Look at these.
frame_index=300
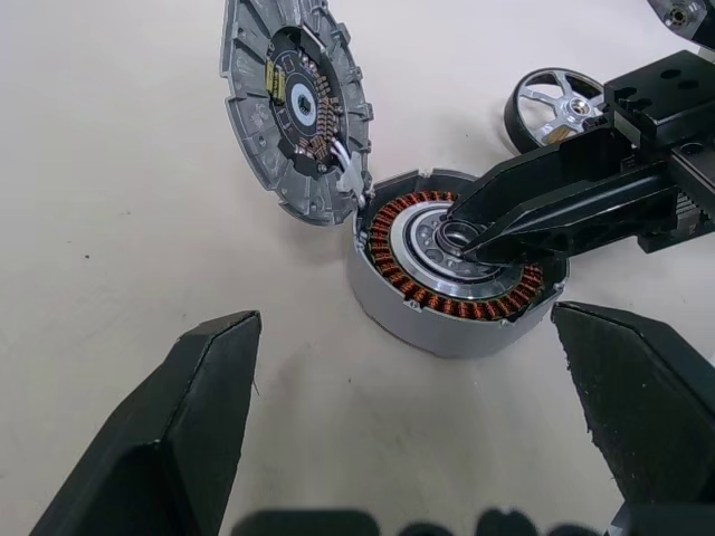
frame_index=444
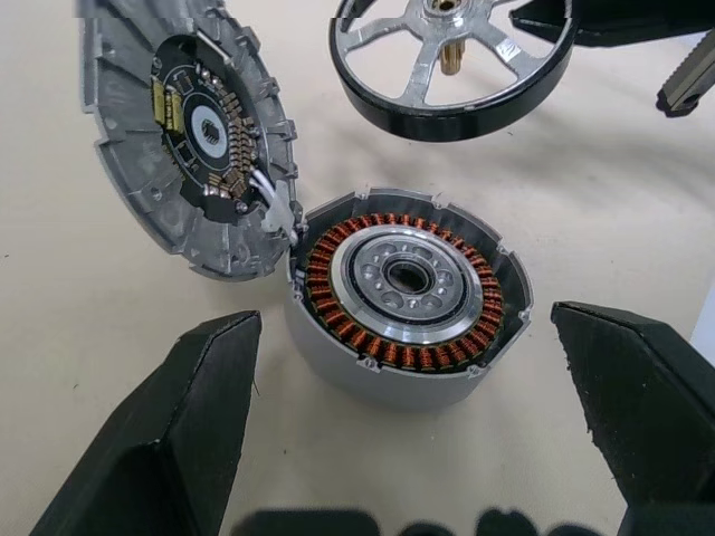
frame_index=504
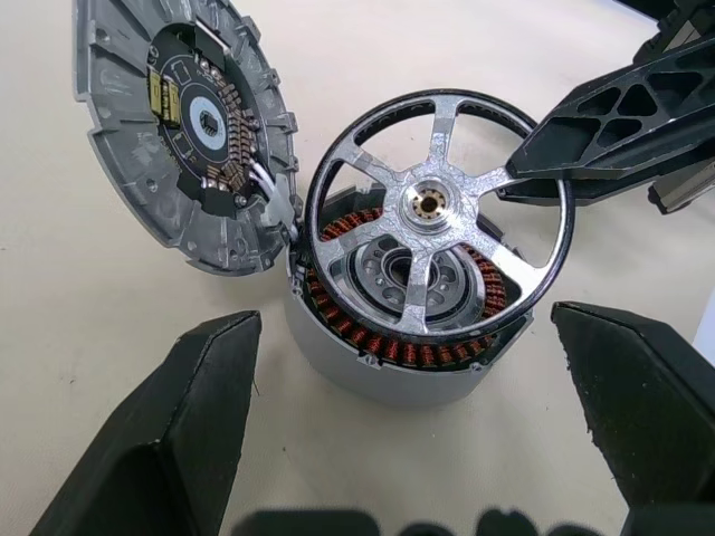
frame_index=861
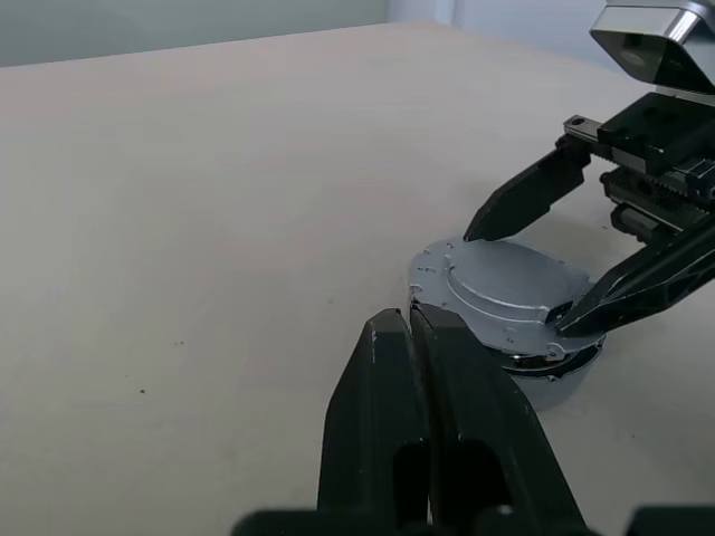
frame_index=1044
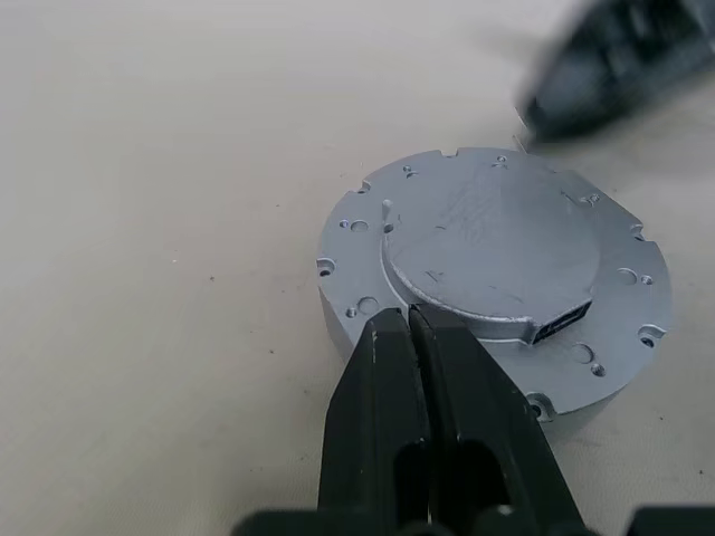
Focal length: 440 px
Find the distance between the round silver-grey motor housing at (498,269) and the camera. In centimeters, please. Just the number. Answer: 11.0
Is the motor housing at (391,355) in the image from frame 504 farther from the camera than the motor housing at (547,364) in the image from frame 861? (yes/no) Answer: no
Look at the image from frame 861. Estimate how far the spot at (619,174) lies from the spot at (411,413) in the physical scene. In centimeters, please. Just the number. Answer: 18.9
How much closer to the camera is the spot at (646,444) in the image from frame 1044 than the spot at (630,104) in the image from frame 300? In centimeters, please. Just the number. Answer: 2.4
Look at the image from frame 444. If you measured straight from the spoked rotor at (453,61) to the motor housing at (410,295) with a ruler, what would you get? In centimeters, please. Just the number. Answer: 9.4
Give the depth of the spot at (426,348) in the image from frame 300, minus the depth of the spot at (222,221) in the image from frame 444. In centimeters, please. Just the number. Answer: 4.1
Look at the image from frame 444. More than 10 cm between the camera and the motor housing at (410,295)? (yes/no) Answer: yes
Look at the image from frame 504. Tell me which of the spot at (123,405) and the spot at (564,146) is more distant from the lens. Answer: spot at (564,146)
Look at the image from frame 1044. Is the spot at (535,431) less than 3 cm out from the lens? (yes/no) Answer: no
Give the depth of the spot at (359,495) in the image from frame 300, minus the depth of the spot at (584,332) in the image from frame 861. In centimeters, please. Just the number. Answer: -4.1
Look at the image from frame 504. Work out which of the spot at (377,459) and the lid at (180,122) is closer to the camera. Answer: lid at (180,122)
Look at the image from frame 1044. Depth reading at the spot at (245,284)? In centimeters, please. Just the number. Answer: 14.8
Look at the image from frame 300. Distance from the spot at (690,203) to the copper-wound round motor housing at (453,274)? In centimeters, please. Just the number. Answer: 7.7
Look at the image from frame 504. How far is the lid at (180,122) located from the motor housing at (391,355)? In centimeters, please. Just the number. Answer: 7.6
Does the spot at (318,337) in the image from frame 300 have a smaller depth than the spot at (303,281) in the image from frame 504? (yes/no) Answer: no
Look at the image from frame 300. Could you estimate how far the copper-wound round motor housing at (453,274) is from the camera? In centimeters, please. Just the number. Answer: 15.3
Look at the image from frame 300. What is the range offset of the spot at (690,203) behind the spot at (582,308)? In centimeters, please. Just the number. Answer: 4.4
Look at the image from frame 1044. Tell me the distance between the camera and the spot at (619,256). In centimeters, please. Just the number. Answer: 12.1
